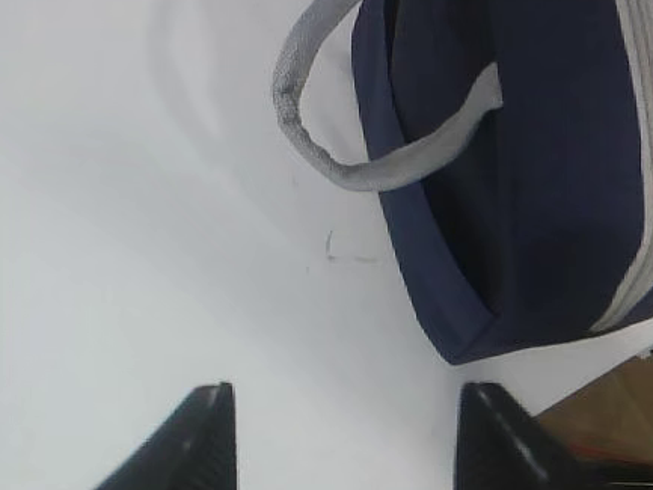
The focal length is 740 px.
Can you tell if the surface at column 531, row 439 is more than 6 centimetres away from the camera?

Yes.

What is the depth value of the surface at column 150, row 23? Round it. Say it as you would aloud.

Fifty-two centimetres.

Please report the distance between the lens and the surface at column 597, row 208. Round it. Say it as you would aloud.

Twenty-six centimetres.

